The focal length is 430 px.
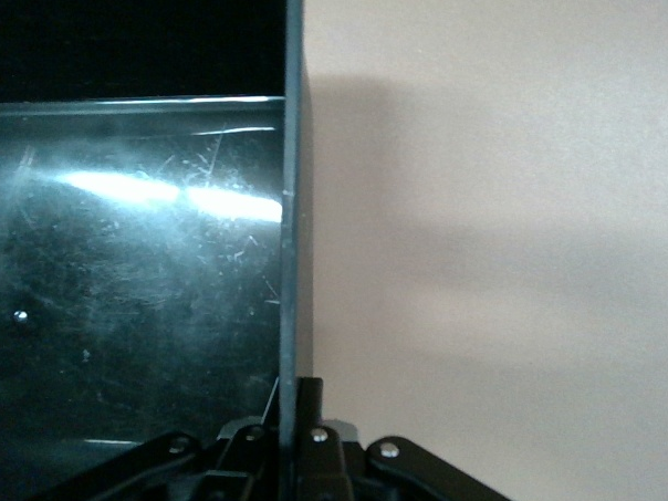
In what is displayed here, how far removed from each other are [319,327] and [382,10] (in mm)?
157

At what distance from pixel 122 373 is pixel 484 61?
0.758ft

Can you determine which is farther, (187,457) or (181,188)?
(181,188)

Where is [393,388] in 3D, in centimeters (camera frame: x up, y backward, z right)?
(-7.5, -23.1, 3.2)

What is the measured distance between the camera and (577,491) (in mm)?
236

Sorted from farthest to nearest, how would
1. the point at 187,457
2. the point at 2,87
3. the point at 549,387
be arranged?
the point at 549,387 → the point at 2,87 → the point at 187,457

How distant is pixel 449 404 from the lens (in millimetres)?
231

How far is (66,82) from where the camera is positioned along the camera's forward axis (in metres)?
0.186

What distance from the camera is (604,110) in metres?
0.197

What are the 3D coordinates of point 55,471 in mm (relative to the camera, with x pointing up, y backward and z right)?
(-113, -215, -142)

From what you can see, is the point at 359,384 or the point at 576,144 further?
the point at 359,384

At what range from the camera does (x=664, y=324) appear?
0.215m

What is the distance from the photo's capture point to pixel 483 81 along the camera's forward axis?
19.8 centimetres

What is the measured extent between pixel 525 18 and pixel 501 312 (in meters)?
0.139

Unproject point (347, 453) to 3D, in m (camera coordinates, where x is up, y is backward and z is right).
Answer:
(-0.054, -0.113, 0.004)

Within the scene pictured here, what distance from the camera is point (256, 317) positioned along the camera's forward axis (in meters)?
0.208

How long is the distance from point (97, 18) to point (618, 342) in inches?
10.54

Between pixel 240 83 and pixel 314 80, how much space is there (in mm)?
36

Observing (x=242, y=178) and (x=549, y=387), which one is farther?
(x=549, y=387)

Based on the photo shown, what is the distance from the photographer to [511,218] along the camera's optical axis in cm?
21.0

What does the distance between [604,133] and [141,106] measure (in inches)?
8.66

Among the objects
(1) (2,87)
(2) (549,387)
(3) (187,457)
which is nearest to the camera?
(3) (187,457)

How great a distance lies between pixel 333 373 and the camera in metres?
0.232
